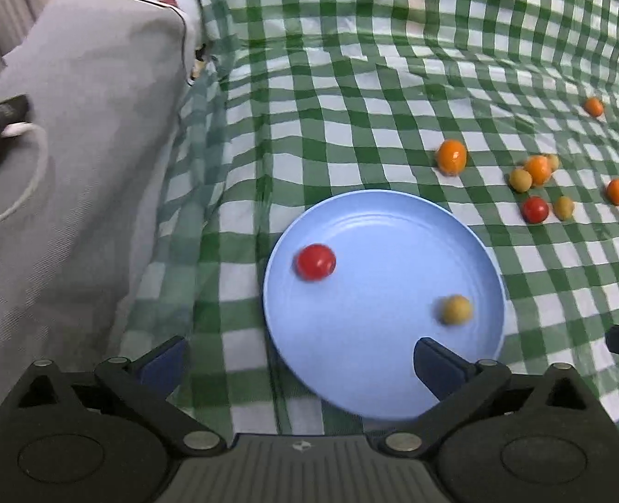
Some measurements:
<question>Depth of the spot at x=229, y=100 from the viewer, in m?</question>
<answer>About 0.405 m.</answer>
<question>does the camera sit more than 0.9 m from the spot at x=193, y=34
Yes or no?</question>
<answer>No.</answer>
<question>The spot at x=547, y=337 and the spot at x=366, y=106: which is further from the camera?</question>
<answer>The spot at x=366, y=106.</answer>
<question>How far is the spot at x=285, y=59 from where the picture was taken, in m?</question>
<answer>About 0.453 m.</answer>
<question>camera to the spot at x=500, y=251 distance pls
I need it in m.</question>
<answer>About 0.302 m.</answer>
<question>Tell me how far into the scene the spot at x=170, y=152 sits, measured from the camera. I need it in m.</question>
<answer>About 0.351 m.</answer>
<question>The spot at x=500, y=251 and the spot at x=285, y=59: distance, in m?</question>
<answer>About 0.392 m.</answer>
